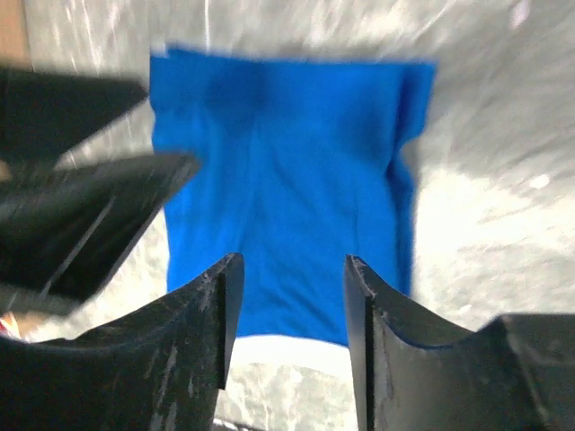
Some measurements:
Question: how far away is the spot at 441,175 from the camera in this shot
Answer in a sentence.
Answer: Its depth is about 7 inches.

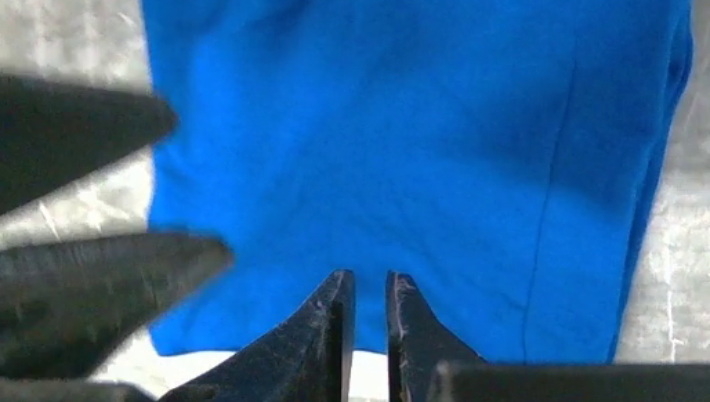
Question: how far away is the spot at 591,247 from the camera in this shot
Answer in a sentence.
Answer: Its depth is about 7 inches.

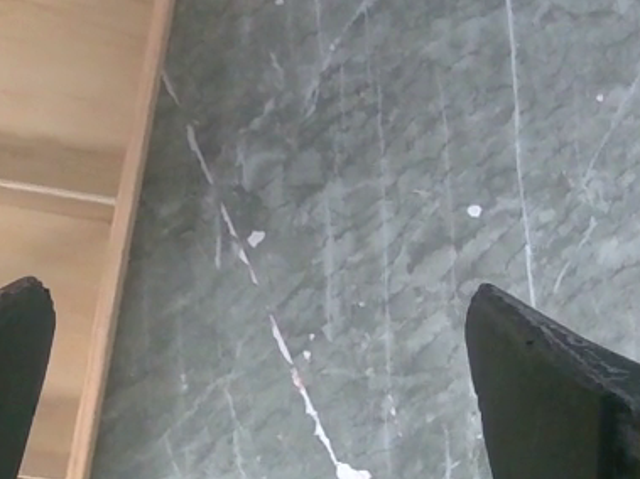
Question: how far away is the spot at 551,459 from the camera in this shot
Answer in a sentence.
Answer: Its depth is about 4 inches.

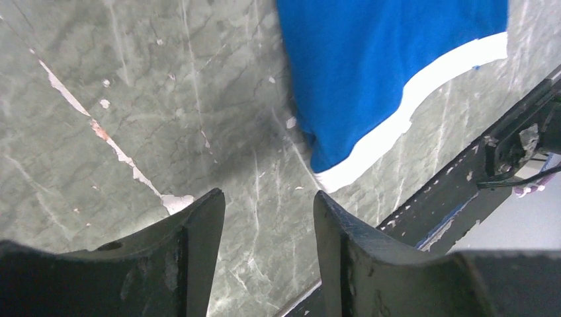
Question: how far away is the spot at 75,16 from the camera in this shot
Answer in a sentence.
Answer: Its depth is about 4 inches.

